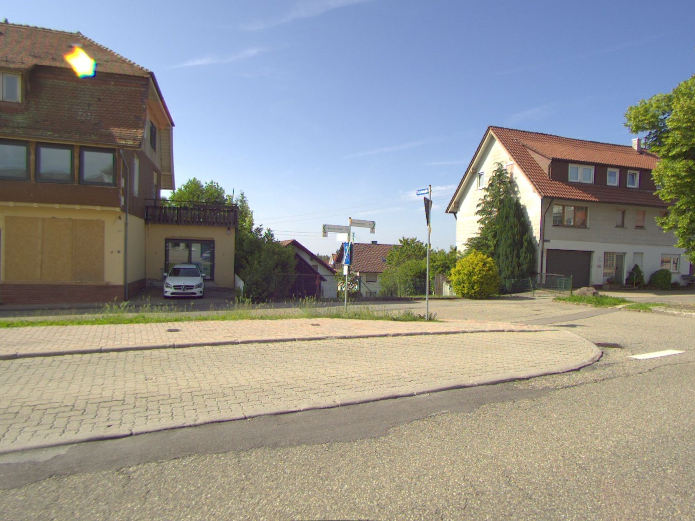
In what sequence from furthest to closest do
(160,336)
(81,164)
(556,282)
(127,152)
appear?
(556,282)
(127,152)
(81,164)
(160,336)

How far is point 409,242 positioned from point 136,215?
3578cm

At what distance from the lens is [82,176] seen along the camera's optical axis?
59.2ft

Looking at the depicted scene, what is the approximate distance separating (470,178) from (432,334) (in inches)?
1085

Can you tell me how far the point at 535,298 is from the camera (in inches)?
868

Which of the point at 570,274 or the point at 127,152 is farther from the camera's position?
the point at 570,274

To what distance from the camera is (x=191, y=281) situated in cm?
1988

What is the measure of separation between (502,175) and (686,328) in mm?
19109

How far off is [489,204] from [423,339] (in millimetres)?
23383

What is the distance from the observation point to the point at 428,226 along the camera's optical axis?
39.4ft

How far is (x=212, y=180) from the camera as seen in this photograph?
46651 millimetres

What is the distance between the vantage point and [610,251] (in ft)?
96.4

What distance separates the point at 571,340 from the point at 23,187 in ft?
66.9

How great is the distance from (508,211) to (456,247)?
237 inches

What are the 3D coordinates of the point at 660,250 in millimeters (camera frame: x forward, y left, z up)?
(30783, -22170, 669)

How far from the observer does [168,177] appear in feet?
97.4

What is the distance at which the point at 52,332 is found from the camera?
667 cm

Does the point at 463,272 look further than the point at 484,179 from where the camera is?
No

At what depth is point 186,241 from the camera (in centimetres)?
2473

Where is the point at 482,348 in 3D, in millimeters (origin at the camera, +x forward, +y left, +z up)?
(7753, -2424, -1523)

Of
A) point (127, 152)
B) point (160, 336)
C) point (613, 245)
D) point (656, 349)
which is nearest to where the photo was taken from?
point (160, 336)

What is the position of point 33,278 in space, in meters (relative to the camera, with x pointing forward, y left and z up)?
(18.05, 13.49, -0.72)

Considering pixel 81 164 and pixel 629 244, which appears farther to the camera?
pixel 629 244
